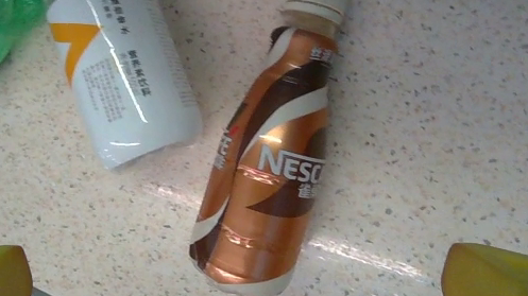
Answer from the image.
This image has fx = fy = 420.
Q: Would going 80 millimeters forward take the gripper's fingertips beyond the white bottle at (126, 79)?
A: nope
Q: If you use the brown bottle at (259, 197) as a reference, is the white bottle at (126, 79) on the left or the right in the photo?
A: left
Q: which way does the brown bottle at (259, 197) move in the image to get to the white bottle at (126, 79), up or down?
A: up
